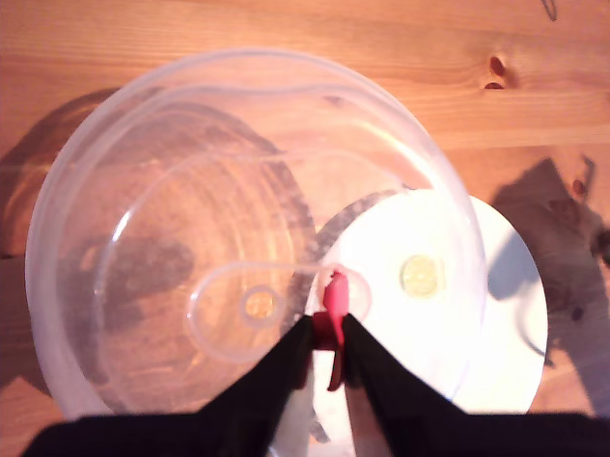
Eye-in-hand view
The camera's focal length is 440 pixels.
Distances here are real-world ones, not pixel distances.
- dist the spot at pixel column 158, row 281 to the spot at pixel column 32, row 77: 12.6 centimetres.
- distance camera to the spot at pixel column 158, row 281: 24.9 centimetres.
- which nearer the spot at pixel column 276, row 260 or the spot at pixel column 580, row 266: The spot at pixel column 276, row 260.
- the spot at pixel column 154, row 263 distance from the spot at pixel column 580, row 266: 34.8 centimetres.
- the spot at pixel column 407, row 54 camera range: 32.3 centimetres.
